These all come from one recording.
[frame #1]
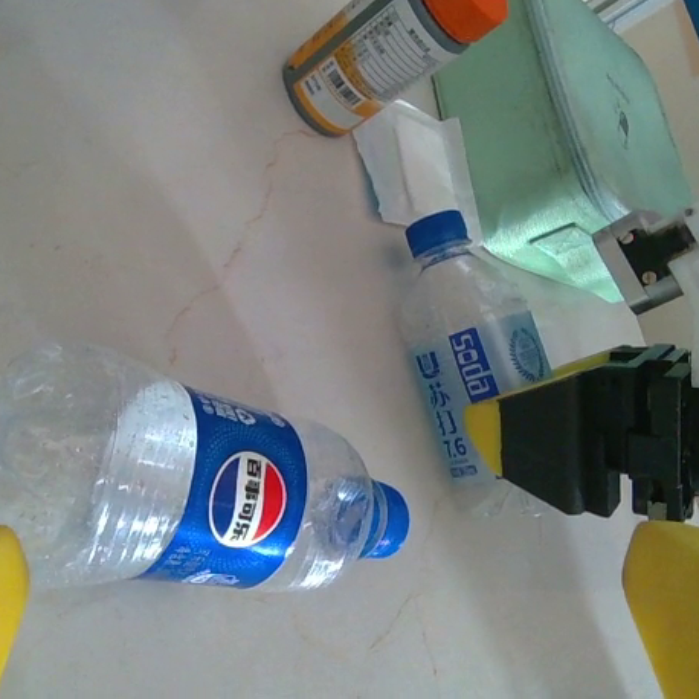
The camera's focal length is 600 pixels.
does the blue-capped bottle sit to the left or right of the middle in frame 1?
Right

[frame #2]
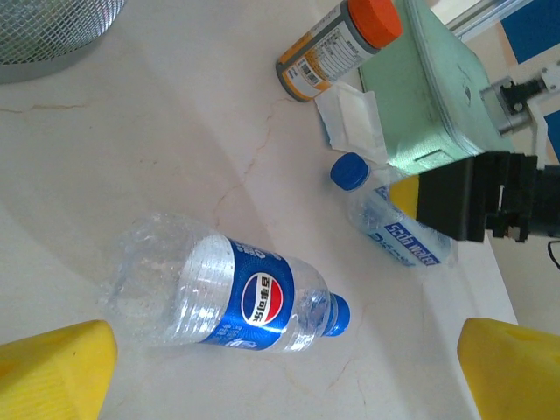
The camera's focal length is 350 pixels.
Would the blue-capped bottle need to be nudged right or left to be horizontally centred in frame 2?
Right

